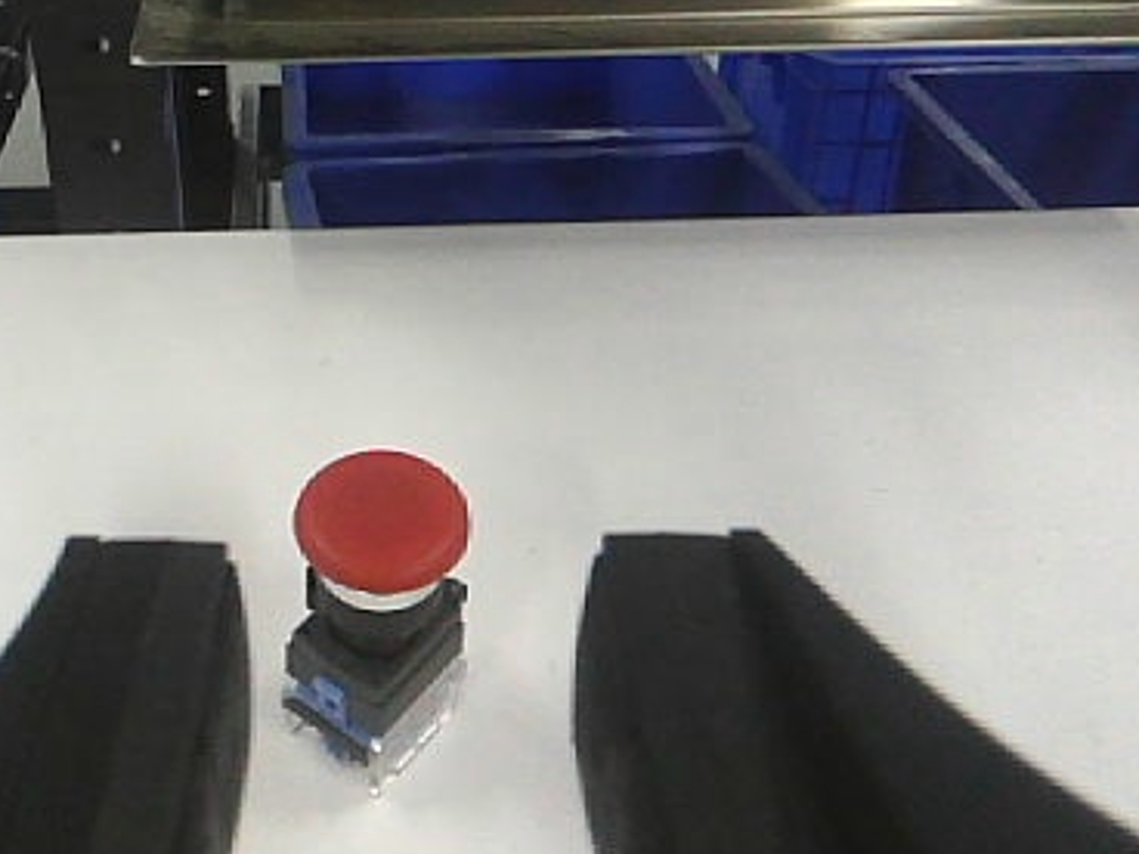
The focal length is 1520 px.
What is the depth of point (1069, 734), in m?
0.38
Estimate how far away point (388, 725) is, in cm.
34.4
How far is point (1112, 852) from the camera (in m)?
0.07
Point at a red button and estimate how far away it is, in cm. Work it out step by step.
Position in the image: (379, 521)
Endpoints: (295, 521), (468, 521)
Size in the image = 468 - 295 = 173 px
Physical size ≈ 3.7 cm
Depth = focal length * physical size / size in the image = 1520 * 3.7 / 173 = 32.5 cm
